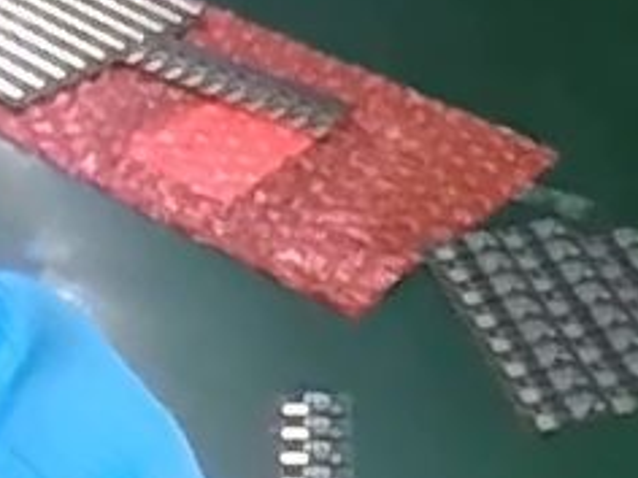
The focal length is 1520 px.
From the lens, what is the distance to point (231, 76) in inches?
23.20

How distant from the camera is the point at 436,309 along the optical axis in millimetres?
478

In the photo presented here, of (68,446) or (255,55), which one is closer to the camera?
(68,446)

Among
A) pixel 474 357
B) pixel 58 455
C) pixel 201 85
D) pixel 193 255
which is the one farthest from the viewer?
pixel 201 85

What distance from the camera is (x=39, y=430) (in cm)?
26.3

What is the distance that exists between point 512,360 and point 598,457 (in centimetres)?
4.4

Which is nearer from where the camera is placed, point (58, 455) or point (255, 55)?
point (58, 455)

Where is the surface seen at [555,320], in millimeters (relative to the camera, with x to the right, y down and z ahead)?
(74, 25, 474)

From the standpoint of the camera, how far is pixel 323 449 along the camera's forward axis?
431 millimetres

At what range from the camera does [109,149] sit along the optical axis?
21.65 inches

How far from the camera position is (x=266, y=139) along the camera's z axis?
1.807 feet

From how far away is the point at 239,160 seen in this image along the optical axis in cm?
54.2

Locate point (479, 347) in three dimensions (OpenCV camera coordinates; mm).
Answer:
(49, 33, 463)

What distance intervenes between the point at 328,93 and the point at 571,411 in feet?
0.626

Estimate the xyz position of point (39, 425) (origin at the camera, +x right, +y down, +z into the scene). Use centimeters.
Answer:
(-4.8, 3.2, 26.4)

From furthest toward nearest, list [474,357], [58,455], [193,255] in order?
1. [193,255]
2. [474,357]
3. [58,455]

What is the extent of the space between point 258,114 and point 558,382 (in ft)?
0.554

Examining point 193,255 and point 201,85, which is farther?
point 201,85

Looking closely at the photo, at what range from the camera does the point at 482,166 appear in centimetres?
53.9

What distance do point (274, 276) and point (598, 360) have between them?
0.360ft

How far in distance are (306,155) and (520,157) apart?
0.251 feet

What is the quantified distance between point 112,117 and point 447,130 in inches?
4.86

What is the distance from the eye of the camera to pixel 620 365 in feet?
1.491
